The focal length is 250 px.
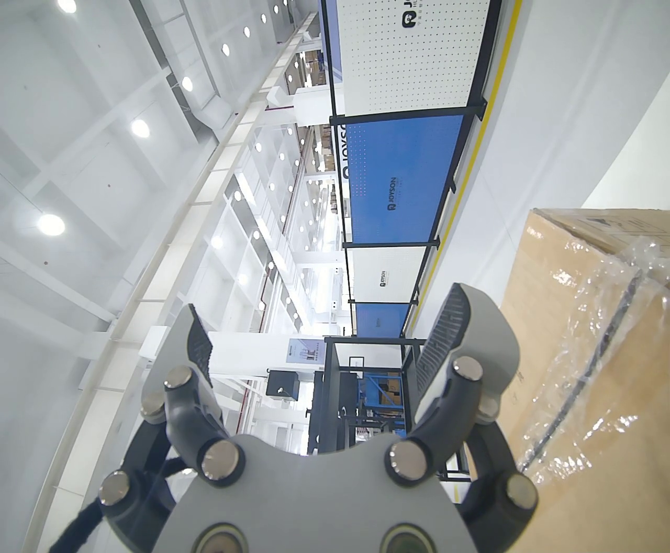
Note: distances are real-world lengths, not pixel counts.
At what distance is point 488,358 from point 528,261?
176 millimetres

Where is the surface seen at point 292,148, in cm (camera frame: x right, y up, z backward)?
(-102.8, 340.3, -655.3)

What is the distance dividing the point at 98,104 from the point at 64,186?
1280 millimetres

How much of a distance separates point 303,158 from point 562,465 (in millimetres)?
7334

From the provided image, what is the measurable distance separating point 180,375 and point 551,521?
0.269 m

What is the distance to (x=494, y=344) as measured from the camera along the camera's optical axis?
0.257 ft

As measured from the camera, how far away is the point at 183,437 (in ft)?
0.213

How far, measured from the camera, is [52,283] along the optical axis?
98.76 inches

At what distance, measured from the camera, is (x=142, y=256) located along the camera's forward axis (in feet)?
11.545

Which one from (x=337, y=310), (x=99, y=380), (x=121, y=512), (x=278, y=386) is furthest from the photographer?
(x=337, y=310)

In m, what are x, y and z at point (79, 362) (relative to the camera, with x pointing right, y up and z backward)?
(-2.889, -0.957, -2.741)

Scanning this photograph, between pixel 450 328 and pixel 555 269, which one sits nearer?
pixel 450 328

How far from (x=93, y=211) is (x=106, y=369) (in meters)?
1.965

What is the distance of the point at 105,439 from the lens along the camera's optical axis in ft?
7.711

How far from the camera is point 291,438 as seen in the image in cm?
510.3

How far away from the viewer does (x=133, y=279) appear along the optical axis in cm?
340.5

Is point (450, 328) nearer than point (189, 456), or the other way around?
point (189, 456)

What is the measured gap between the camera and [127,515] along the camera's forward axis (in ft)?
0.187

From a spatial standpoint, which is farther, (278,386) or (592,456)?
(278,386)

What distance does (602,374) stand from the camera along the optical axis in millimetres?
132

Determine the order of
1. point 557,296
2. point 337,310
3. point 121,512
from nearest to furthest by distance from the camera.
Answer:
point 121,512 → point 557,296 → point 337,310

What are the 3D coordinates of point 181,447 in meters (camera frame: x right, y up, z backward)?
(-0.039, -0.044, -0.064)

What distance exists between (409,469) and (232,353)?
14.146ft
